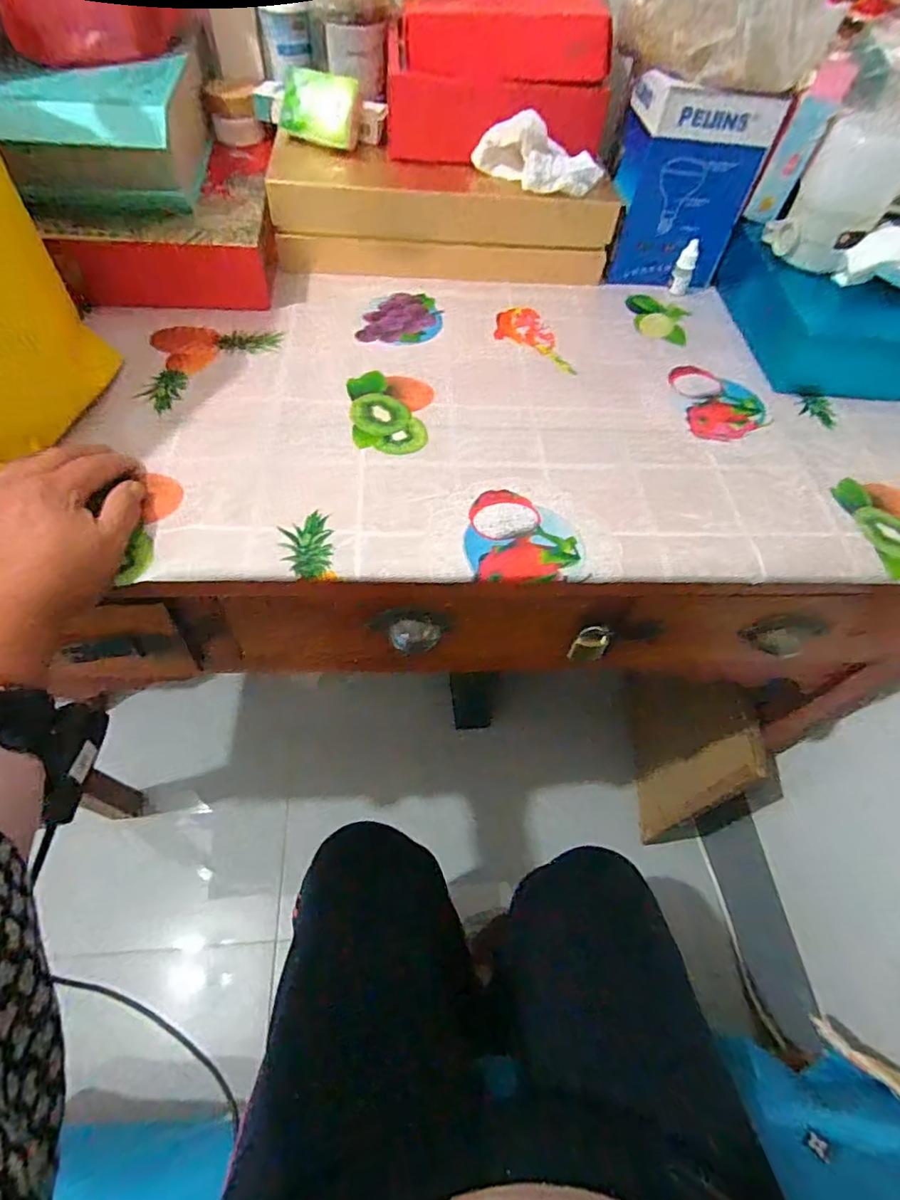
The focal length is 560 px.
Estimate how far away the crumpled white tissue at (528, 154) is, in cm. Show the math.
Opposite edges: (491, 127), (582, 197)
True size ≈ 11.4 cm
Size in the image = √((582 − 491)² + (197 − 127)²) = 115 px
Depth = focal length × true size / size in the image = 560 × 11.4 / 115 = 55.5 cm
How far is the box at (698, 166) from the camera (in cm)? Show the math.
Opposite edges: (704, 88), (662, 287)
True size ≈ 21.6 cm
Size in the image = √((704 − 662)² + (287 − 88)²) = 203 px
Depth = focal length × true size / size in the image = 560 × 21.6 / 203 = 59.6 cm
